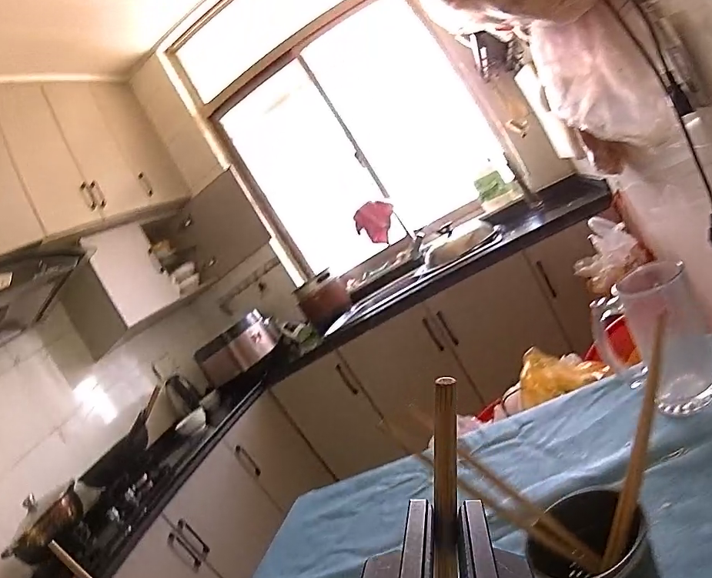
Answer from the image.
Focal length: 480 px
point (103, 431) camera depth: 1.7 m
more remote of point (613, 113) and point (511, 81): point (511, 81)
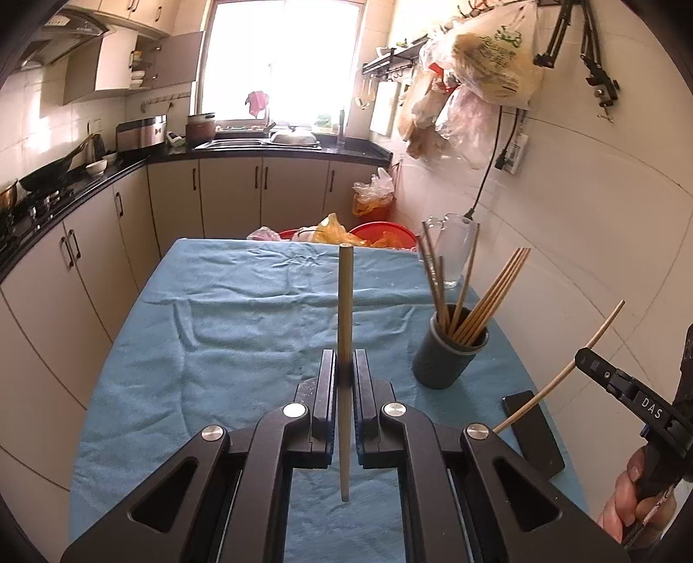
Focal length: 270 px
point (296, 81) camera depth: 1.5 m
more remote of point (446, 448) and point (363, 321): point (363, 321)
